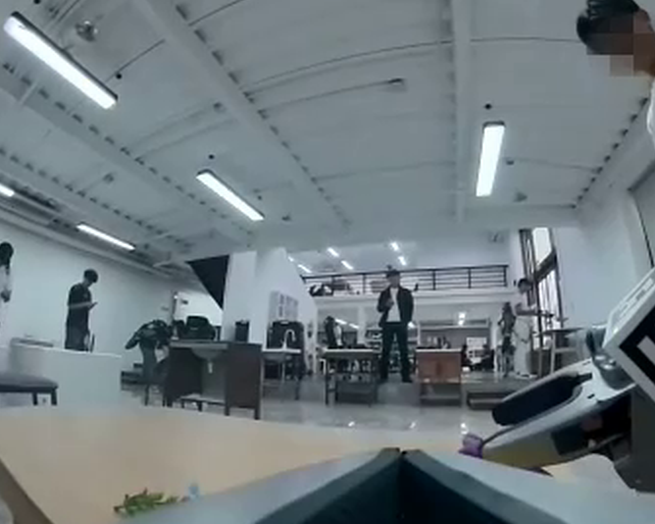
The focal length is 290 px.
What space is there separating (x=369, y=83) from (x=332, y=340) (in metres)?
3.398

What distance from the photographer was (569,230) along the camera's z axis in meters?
3.871

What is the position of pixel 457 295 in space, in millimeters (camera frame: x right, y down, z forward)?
(2138, 522, 4555)

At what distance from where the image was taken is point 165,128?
309.4 centimetres

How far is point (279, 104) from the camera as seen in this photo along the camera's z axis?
277.8 cm

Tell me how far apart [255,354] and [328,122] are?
2.354 m

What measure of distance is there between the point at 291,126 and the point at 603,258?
13.708 ft

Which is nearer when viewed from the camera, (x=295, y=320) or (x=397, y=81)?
(x=397, y=81)

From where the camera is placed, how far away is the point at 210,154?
350.9 cm

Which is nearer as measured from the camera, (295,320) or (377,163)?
(377,163)

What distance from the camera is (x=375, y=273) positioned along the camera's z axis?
470.1cm

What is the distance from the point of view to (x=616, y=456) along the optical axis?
11.6cm

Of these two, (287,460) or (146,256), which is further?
(146,256)

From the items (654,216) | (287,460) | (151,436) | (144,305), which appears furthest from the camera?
(144,305)

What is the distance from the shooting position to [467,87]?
82.95 inches

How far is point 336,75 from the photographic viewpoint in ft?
7.903

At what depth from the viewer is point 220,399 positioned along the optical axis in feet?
8.144

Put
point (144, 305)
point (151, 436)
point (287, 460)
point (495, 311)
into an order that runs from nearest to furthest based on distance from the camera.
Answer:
1. point (287, 460)
2. point (151, 436)
3. point (495, 311)
4. point (144, 305)

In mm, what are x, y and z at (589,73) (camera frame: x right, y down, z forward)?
(2072, -1738, 1742)

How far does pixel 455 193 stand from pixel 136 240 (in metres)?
5.298

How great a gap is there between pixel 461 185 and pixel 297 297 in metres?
2.992

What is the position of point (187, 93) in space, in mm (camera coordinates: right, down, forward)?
(-1345, -1575, 2641)
